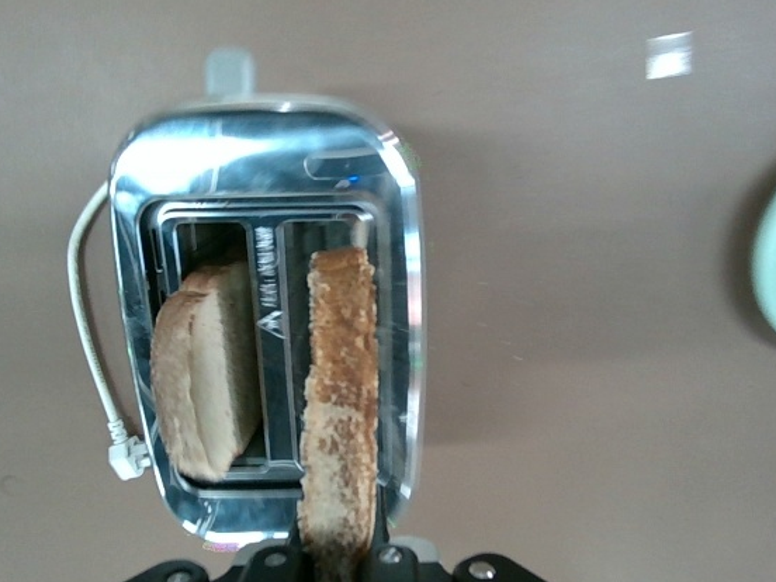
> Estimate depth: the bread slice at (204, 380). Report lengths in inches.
9.9 inches
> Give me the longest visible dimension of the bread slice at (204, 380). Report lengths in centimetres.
10.3 centimetres
